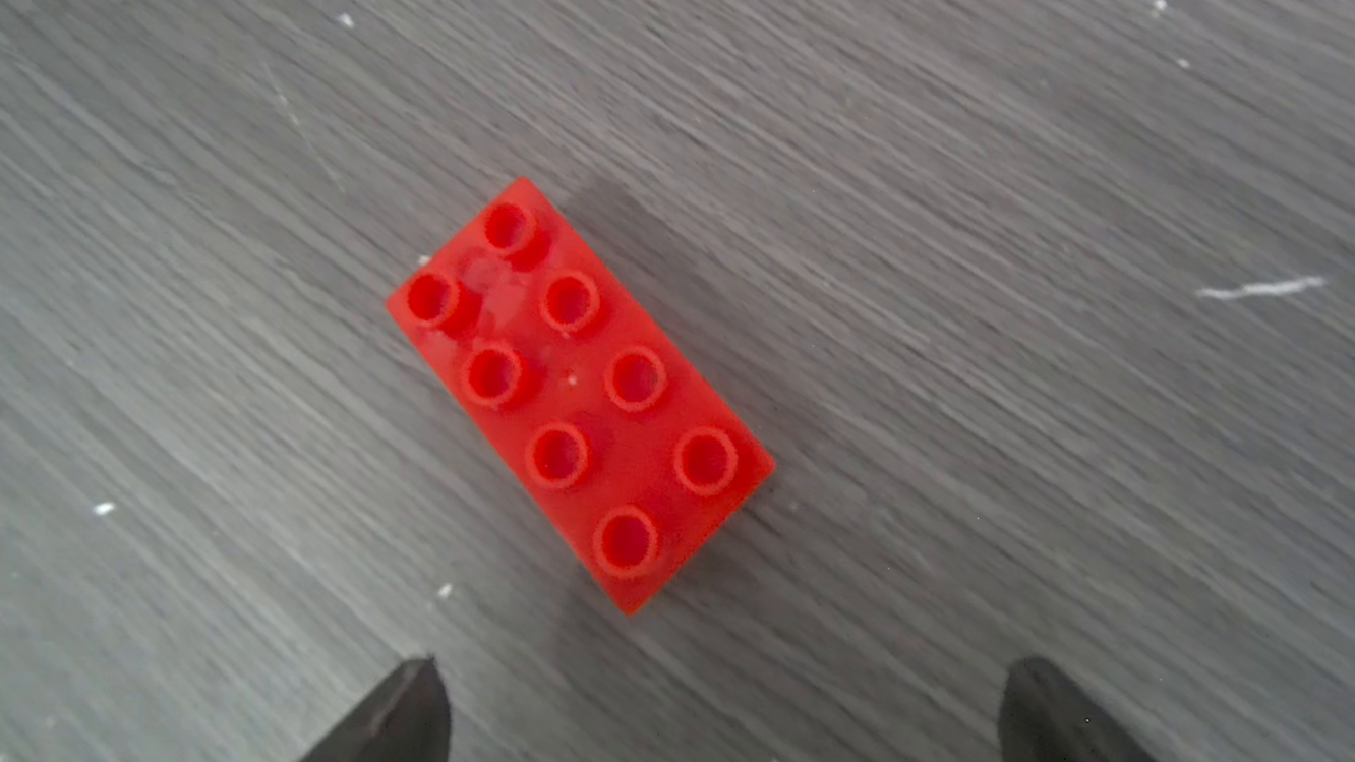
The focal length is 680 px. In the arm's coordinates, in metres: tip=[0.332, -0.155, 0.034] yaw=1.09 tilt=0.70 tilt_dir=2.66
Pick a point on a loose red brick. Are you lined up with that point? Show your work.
Loose red brick: pixel (580, 391)
Where the gripper would land, going straight down: (710, 666)
Error right in the image ≈ -0.019 m
Error up in the image ≈ 0.040 m
Image right, in the arm's axes = (cos(yaw), sin(yaw)) = (cos(1.09), sin(1.09)) = (0.462, 0.887)
Image up, in the arm's axes = (-sin(yaw), cos(yaw)) = (-0.887, 0.462)
Move = error right · image right + error up · image up = -0.019 · (0.462, 0.887) + 0.040 · (-0.887, 0.462) = (-0.044, 0.002) m
New position = tip + move = (0.332, -0.155) + (-0.044, 0.002) = (0.288, -0.153) m
Distance to move = √((-0.044)² + 0.002²) = 0.044 m
Lined up (within 0.02 m)? 0.044 ≥ 0.02, so no
